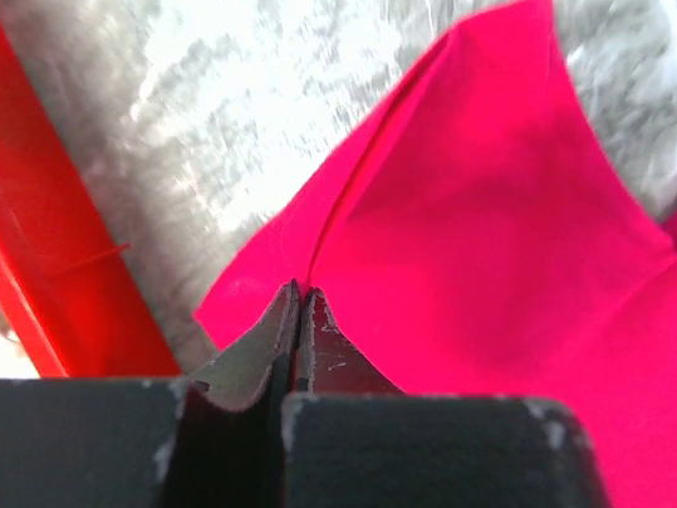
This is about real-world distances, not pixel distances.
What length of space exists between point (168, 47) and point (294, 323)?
161 mm

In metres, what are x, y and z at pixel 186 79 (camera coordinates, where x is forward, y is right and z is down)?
(0.214, -0.068, -0.078)

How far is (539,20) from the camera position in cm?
17.6

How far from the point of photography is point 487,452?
3.2 centimetres

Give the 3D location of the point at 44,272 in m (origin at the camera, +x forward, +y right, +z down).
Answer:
(0.180, -0.110, 0.007)

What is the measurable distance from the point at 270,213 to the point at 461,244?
3.33 inches

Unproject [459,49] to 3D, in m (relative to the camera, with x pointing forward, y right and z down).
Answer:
(0.180, 0.045, -0.076)

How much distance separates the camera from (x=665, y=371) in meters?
0.194

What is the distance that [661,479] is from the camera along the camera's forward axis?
205mm

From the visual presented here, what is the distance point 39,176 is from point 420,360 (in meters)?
0.182

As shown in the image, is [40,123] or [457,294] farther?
[40,123]

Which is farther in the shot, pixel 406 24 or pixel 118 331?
pixel 118 331

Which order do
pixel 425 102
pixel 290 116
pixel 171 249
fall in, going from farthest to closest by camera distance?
pixel 171 249 > pixel 290 116 > pixel 425 102

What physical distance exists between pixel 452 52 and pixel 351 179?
61mm

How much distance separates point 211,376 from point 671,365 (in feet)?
0.619

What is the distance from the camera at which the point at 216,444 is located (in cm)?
4.9

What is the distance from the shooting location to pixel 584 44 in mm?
177

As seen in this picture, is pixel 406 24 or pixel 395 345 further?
pixel 395 345

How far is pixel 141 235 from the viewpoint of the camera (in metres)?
0.240

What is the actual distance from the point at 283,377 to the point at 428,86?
13.9 centimetres

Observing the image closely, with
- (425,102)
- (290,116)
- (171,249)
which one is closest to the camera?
(425,102)

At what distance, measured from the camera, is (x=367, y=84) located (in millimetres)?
198

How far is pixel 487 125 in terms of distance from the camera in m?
0.185
